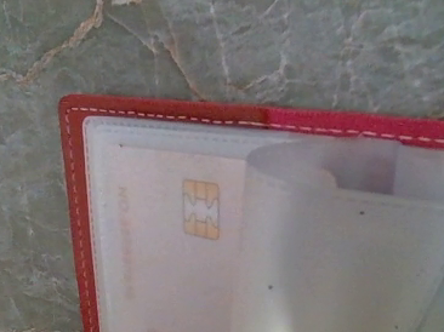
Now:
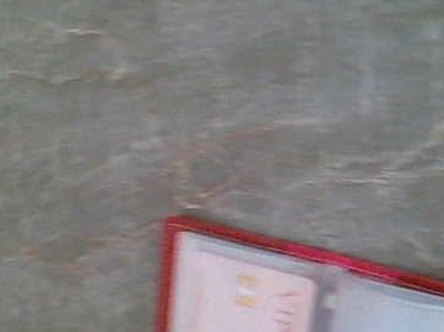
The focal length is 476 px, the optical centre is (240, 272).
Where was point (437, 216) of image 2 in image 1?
out of view
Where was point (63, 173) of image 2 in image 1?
out of view
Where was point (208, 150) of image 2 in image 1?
out of view
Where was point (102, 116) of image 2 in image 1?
out of view
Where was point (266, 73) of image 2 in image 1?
out of view
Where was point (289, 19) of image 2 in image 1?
out of view
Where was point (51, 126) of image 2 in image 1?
out of view
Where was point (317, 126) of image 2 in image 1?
out of view
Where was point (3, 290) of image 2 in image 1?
out of view
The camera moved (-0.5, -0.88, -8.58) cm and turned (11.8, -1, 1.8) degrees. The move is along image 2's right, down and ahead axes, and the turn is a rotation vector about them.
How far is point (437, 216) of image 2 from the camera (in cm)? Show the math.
In image 1: out of view, so can't triangulate
Estimated depth ≈ 14.4 cm
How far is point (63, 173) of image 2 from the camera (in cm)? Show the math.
In image 1: out of view, so can't triangulate
Estimated depth ≈ 24.4 cm
